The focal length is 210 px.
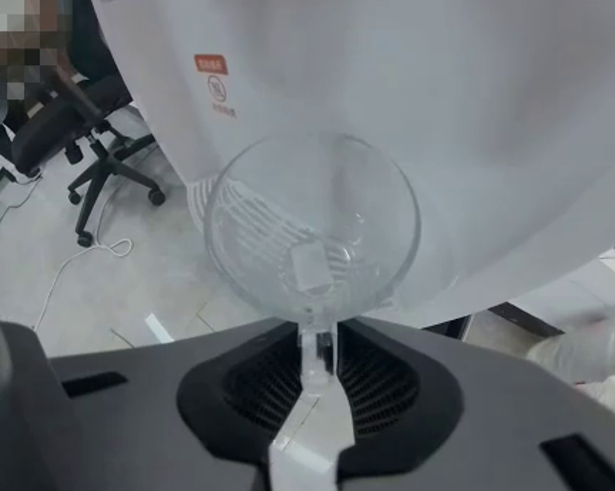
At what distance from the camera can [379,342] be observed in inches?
3.08

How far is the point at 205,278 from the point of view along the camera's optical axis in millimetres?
677

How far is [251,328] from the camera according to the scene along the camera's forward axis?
9.1cm

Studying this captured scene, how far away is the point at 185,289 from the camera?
66.8 cm

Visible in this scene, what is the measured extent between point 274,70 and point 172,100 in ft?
0.390

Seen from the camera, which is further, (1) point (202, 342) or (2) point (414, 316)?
(2) point (414, 316)

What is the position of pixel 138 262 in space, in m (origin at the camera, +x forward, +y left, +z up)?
(0.704, 0.620, -0.081)

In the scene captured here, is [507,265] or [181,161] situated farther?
[181,161]

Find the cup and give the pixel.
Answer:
(318, 205)

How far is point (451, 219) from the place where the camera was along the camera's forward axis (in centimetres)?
6.9

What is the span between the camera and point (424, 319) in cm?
14.0

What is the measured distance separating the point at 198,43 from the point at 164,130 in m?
0.105

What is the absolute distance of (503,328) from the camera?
50.5cm

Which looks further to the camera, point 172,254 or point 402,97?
point 172,254

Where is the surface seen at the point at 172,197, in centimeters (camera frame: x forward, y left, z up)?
(81.1, 56.2, 18.3)

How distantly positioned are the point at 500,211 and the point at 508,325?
2.536 ft

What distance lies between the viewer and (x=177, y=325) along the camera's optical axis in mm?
631

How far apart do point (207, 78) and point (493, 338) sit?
834 millimetres
